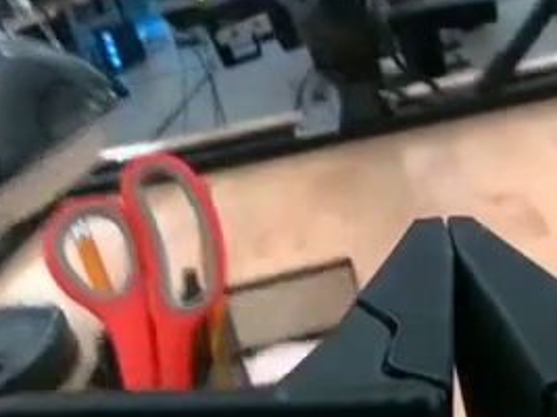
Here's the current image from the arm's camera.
Input: Please tell me the depth of the scissors as seen from the camera. Use m. Digits only.
Output: 0.264
Input: I need the width of the scissors. Use m. Digits only.
Output: 0.056
